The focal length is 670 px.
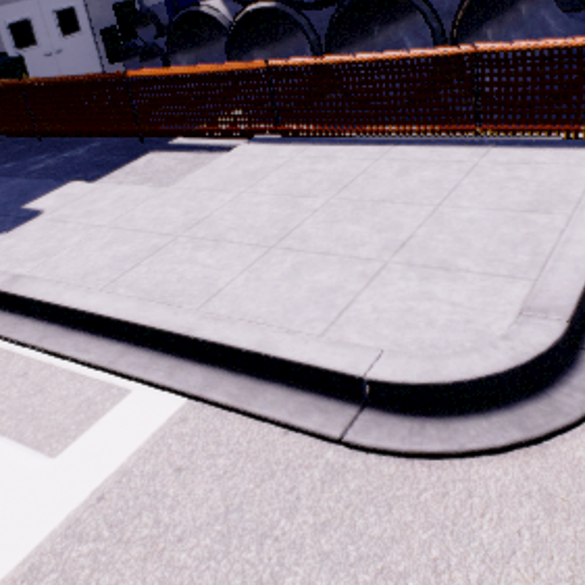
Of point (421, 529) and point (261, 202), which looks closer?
point (421, 529)

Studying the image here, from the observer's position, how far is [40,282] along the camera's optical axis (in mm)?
6788

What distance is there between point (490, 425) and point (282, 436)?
4.44ft

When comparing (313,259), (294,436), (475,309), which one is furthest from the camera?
(313,259)

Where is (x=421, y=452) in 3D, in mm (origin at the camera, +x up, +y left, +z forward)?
(-975, -778, 4268)

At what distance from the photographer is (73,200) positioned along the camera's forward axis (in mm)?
9023

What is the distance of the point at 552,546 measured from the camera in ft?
12.0

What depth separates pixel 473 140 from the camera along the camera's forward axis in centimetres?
847

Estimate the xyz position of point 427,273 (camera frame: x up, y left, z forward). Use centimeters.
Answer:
(18, -112, 575)

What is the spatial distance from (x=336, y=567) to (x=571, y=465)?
1.52 metres

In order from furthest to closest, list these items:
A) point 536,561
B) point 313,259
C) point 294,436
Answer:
point 313,259 → point 294,436 → point 536,561

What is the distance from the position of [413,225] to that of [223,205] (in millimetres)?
2445

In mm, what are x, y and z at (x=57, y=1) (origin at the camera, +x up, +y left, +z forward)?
(7851, 6345, 16972)

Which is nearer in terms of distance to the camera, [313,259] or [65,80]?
[313,259]

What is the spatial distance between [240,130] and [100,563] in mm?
7708

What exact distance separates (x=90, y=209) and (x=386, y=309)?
4871 millimetres

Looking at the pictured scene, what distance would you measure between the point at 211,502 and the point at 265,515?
37cm

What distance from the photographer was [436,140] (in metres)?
8.71

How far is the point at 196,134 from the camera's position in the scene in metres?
10.9

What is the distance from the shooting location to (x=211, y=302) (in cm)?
589

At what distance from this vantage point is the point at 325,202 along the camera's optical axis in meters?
7.47

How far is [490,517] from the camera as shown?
386cm

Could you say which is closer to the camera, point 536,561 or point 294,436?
point 536,561
